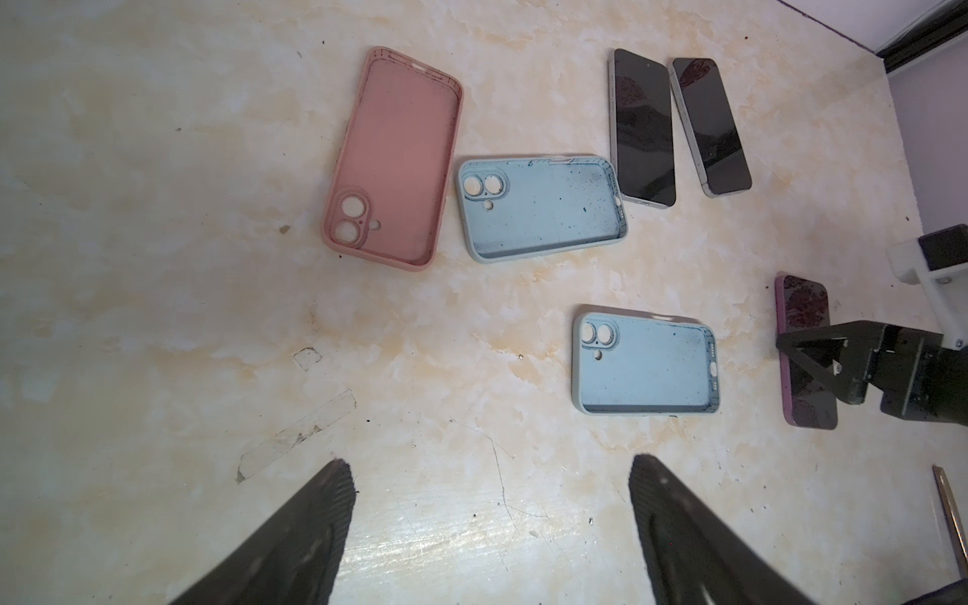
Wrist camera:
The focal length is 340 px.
Is the phone case @ (x=388, y=190) positioned on the right or on the left of the blue case @ (x=650, y=370), as seen in the image?
=> Left.
Moving 30 centimeters along the pointing direction, do the gripper's fingertips overshoot the phone case @ (x=388, y=190)?
=> Yes.
vertically in the picture, does the phone case @ (x=388, y=190) go down or up to reach the blue case @ (x=650, y=370)?
=> Down.
